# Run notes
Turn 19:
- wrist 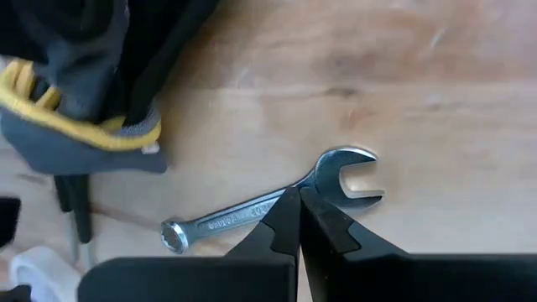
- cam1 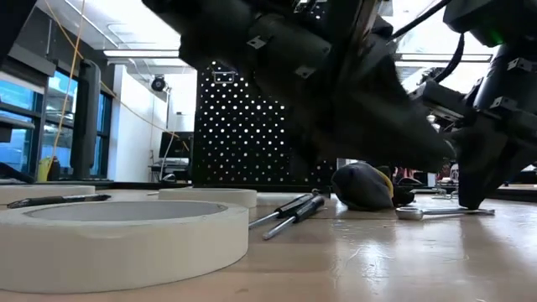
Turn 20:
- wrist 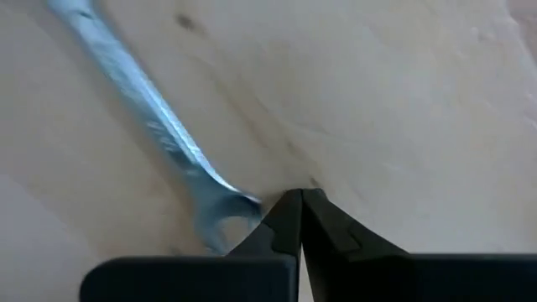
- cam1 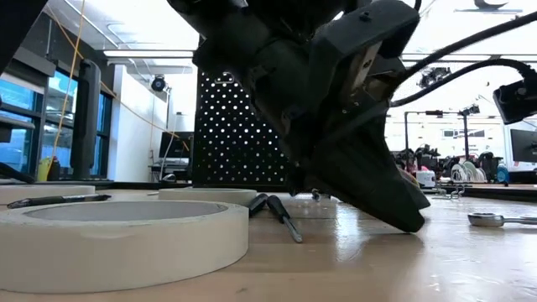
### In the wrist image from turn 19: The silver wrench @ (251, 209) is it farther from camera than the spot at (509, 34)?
Yes

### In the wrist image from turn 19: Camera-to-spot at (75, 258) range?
9.3 inches

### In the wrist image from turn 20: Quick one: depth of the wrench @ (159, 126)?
3.9 inches

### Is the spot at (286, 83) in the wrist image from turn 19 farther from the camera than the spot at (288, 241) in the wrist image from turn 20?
Yes

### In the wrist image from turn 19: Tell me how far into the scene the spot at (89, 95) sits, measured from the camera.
3.9 inches

